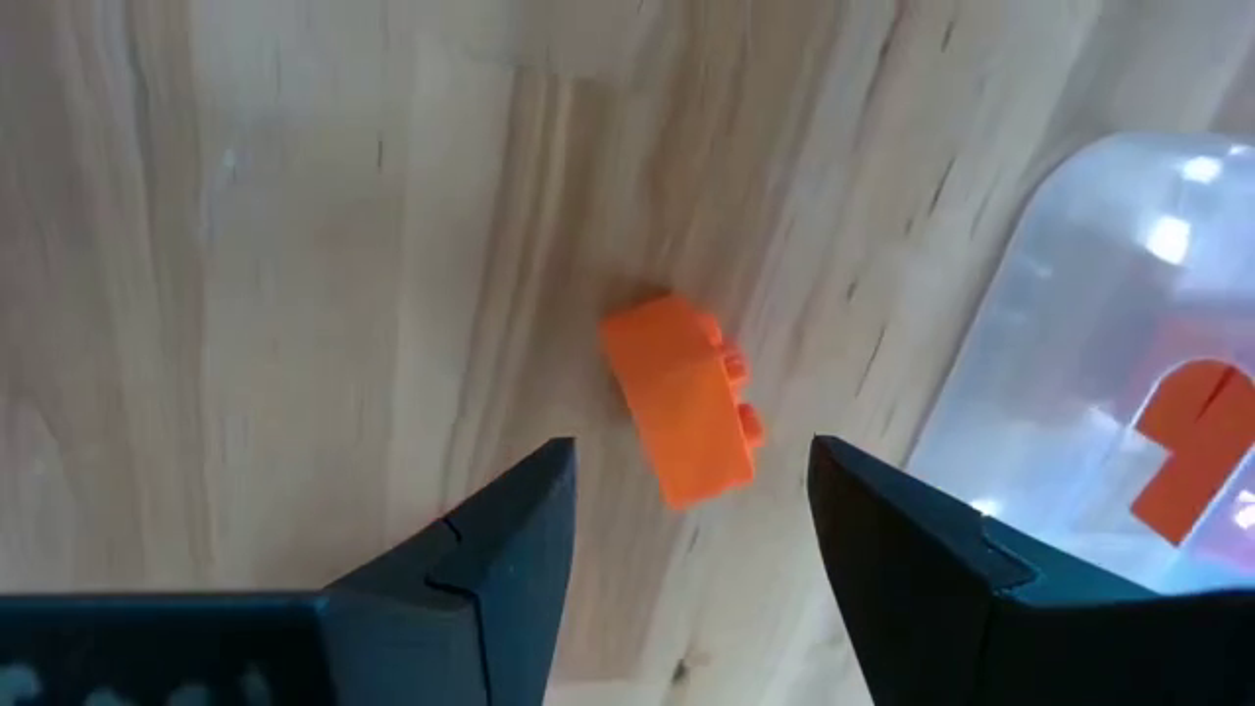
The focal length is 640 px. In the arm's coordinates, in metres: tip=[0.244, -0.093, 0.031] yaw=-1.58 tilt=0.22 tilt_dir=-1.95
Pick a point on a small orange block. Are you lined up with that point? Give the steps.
Small orange block: at (683, 401)
Spot straight below the gripper: (678, 418)
Offset right in the picture ~ 0.001 m
Offset up in the picture ~ 0.004 m
Picture right, in the arm's axes = (cos(yaw), sin(yaw)) = (cos(-1.58), sin(-1.58)) = (-0.009, -1.000)
Picture up, in the arm's axes = (-sin(yaw), cos(yaw)) = (1.000, -0.009)
Move = offset right * picture right + offset up * picture up = 0.001 * (-0.009, -1.000) + 0.004 * (1.000, -0.009) = (0.004, -0.001) m
Target = tip + move = (0.244, -0.093) + (0.004, -0.001) = (0.248, -0.094) m
Length of the move = sqrt(0.004**2 + (-0.001)**2) = 0.004 m
Lined up (within 0.02 m)? 0.004 < 0.02, so yes
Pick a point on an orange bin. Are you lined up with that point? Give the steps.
Orange bin: at (1099, 336)
Spot straight below the gripper: (678, 418)
Offset right in the picture ~ 0.133 m
Offset up in the picture ~ -0.008 m (measured parallel to the ground, though from here the point appears above the landing spot)
Picture right, in the arm's axes = (cos(yaw), sin(yaw)) = (cos(-1.58), sin(-1.58)) = (-0.009, -1.000)
Picture up, in the arm's axes = (-sin(yaw), cos(yaw)) = (1.000, -0.009)
Move = offset right * picture right + offset up * picture up = 0.133 * (-0.009, -1.000) + (-0.008) * (1.000, -0.009) = (-0.009, -0.133) m
Target = tip + move = (0.244, -0.093) + (-0.009, -0.133) = (0.235, -0.226) m
Length of the move = sqrt((-0.009)**2 + (-0.133)**2) = 0.133 m
Lined up (within 0.02 m)? 0.133 >= 0.02, so no
